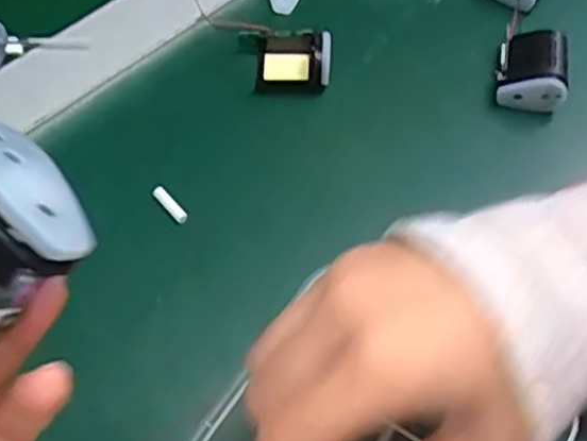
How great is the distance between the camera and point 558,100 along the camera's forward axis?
388mm

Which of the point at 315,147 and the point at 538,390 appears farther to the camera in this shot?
the point at 315,147

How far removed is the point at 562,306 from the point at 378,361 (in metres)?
0.053

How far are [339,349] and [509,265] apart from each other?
0.054 meters

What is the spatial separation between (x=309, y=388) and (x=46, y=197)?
0.086m

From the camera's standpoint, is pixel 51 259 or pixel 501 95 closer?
pixel 51 259

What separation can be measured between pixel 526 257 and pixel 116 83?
27.6 centimetres

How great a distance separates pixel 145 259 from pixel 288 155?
99 mm

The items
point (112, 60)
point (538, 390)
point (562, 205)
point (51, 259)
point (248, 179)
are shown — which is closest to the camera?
point (51, 259)

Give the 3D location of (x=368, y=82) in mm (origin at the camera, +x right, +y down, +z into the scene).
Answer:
(43, -80, 420)

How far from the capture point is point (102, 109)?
39.1cm

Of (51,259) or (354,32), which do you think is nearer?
(51,259)

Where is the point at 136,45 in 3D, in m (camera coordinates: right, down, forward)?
(-0.093, -0.103, 0.428)

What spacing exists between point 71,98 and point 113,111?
0.033 meters

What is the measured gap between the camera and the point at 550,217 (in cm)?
21.7

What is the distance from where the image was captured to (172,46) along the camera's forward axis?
0.420m

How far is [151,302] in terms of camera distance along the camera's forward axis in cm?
33.6

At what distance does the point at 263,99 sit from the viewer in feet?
1.314

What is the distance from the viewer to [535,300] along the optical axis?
194 millimetres

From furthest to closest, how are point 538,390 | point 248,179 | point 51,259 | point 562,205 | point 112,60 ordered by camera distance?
point 112,60, point 248,179, point 562,205, point 538,390, point 51,259

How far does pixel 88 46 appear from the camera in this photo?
42.1 cm

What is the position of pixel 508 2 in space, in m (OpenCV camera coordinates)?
(0.130, -0.132, 0.440)

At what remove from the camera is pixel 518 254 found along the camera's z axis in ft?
0.669
